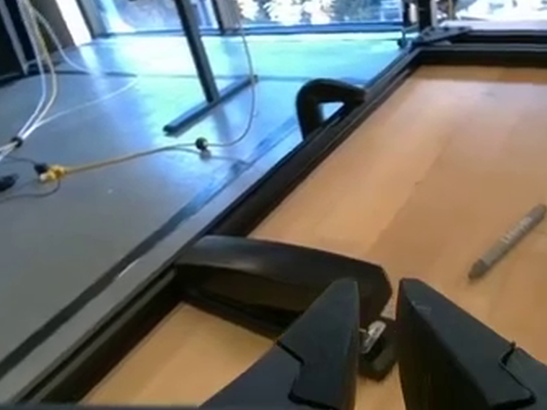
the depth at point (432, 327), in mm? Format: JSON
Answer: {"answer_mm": 77}
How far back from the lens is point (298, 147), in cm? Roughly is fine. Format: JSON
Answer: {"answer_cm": 49}
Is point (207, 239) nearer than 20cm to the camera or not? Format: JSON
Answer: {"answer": false}
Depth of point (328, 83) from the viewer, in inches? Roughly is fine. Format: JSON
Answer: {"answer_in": 21}
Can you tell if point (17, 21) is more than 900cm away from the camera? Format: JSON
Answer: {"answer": false}
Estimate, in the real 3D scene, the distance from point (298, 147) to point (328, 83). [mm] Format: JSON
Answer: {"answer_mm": 95}
